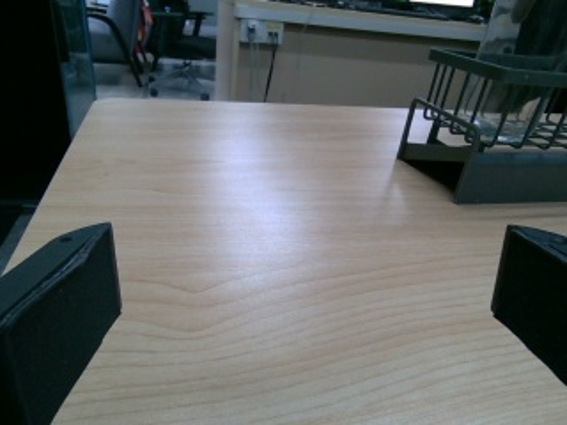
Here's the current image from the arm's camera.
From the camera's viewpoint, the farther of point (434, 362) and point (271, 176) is point (271, 176).
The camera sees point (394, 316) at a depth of 19 centimetres.
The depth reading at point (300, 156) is 36 centimetres.
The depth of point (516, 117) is 30 centimetres.
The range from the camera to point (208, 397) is 14 centimetres.
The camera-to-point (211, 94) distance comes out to 287 centimetres.
